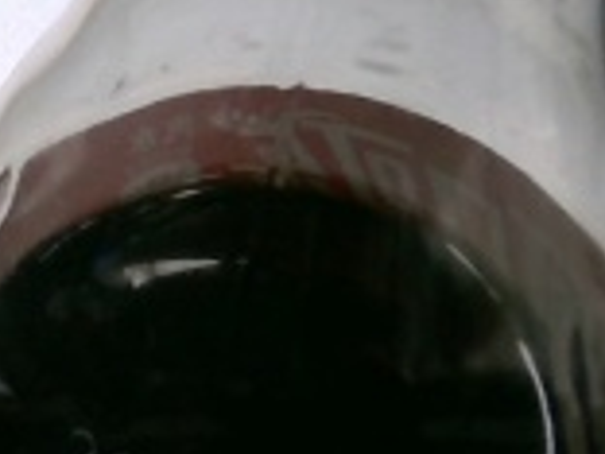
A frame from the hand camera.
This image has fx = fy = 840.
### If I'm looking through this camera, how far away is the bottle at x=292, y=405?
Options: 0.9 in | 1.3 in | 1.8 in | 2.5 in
2.5 in

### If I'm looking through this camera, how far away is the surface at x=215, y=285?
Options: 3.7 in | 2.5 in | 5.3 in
2.5 in

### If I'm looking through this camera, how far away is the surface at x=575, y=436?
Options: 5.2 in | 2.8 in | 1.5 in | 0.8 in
2.8 in

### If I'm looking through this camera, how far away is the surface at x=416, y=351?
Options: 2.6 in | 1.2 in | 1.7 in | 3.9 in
2.6 in

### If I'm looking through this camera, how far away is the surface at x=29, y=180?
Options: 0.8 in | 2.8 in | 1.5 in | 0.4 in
2.8 in

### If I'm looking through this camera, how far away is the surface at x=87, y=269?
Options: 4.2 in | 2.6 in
2.6 in

